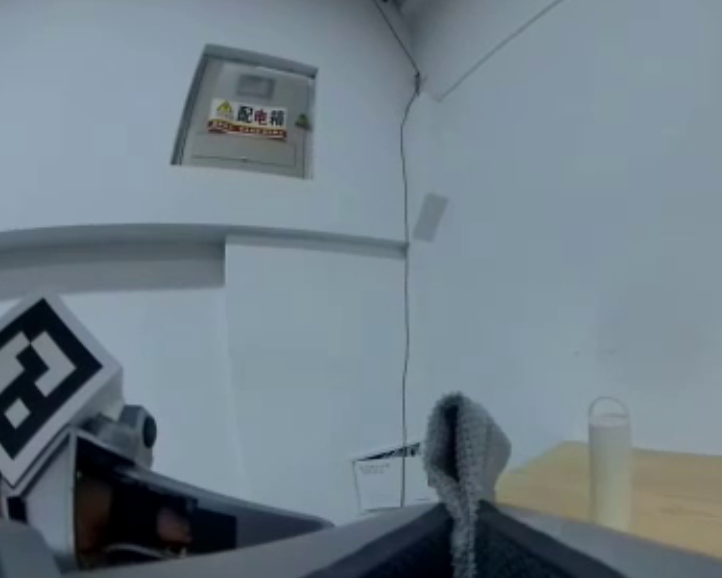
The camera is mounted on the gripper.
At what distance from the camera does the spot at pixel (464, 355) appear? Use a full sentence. Measured from the camera, the spot at pixel (464, 355) is 1.064 metres away.
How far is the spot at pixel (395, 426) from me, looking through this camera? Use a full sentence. Seen from the camera, the spot at pixel (395, 426) lies at a depth of 1.110 metres.
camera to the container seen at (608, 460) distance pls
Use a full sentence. The image puts the container seen at (608, 460) at a depth of 0.271 metres.
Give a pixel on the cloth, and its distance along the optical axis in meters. (468, 512), 0.078 metres
